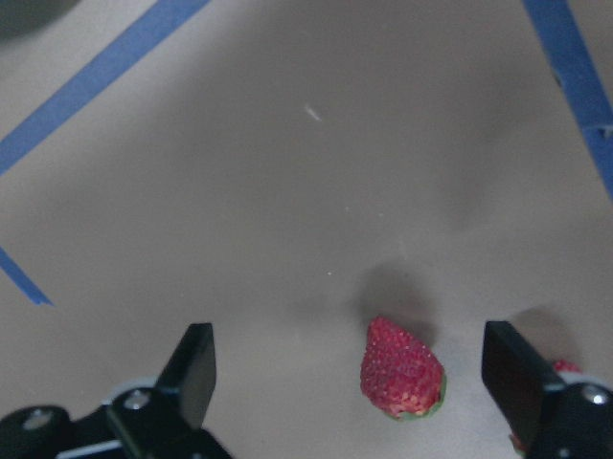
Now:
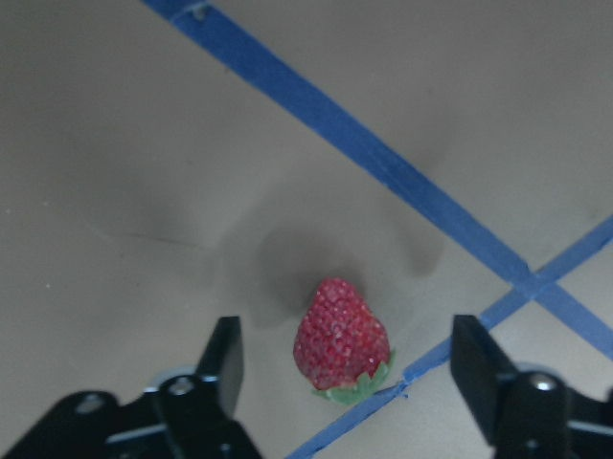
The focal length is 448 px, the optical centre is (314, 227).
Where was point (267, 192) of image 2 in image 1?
[564, 277]
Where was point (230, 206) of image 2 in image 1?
[526, 275]
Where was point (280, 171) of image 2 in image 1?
[586, 265]
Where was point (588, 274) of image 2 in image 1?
out of view
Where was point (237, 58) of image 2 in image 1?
out of view
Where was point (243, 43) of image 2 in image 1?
out of view
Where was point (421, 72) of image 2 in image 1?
out of view
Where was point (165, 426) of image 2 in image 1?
on the gripper
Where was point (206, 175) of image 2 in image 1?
[525, 245]
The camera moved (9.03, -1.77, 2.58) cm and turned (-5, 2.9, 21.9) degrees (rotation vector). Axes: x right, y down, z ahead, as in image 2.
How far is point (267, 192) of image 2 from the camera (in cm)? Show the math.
In image 1: (564, 277)
Lens distortion: small
With the camera's turn undone = (564, 277) rotated by (5, -2.9, -21.9) degrees = (530, 148)
Parallax in x = 530 − 267 = 263 px
Pixels from centre = 530 − 314 = 216 px
Depth = (focal length × move right − pixels from centre × move ahead) ÷ parallax = (448 × 9.03 − 216 × 2.58) ÷ 263 = (4045.44 − 557.28) ÷ 263 = 3488.16 ÷ 263 = 13.3 cm
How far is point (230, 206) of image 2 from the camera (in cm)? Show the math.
In image 1: (526, 275)
Lens distortion: small
With the camera's turn undone = (526, 275) rotated by (5, -2.9, -21.9) degrees = (495, 160)
Parallax in x = 495 − 230 = 265 px
Pixels from centre = 495 − 314 = 181 px
Depth = (focal length × move right − pixels from centre × move ahead) ÷ parallax = (448 × 9.03 − 181 × 2.58) ÷ 265 = (4045.44 − 466.98) ÷ 265 = 3578.46 ÷ 265 = 13.5 cm
